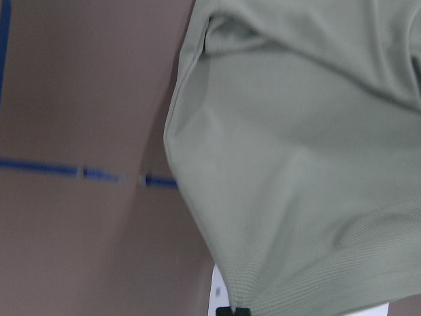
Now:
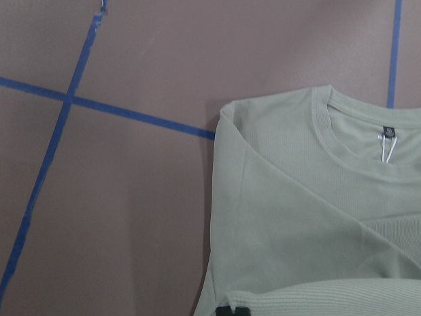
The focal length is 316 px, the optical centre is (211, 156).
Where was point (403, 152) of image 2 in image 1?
out of view
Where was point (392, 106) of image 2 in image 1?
out of view
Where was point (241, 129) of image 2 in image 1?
out of view
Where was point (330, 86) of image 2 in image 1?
out of view
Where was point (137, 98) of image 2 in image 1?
out of view
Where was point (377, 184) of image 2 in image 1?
out of view
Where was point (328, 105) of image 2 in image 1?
out of view
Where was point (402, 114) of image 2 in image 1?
out of view
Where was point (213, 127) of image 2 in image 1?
out of view
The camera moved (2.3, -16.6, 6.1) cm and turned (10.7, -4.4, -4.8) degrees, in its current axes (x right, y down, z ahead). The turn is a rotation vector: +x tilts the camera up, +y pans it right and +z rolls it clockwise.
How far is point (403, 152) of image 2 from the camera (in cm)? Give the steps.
In image 1: out of view, so can't triangulate
Depth by eye ≈ 40.7 cm
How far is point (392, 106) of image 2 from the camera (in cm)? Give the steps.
In image 1: out of view, so can't triangulate
Depth by eye ≈ 42.2 cm
